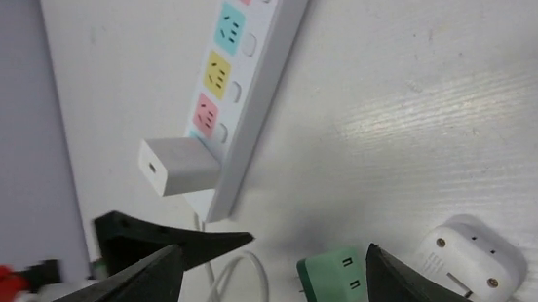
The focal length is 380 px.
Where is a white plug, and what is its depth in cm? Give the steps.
Pixel: (177, 165)
Edges: (141, 170), (216, 159)
Size in the image = √((216 − 141)² + (170 − 159)²) = 76 px
Physical size ≈ 6.9 cm
Distance = focal length × physical size ÷ size in the image = 380 × 6.9 ÷ 76 = 34.5 cm
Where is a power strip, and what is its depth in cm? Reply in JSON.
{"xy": [260, 8], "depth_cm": 29.1}
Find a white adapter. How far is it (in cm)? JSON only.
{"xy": [464, 257], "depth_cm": 22.6}
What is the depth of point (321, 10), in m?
0.29
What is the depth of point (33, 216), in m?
0.77
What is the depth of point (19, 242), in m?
0.75
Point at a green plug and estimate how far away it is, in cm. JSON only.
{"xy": [331, 276], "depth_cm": 29.0}
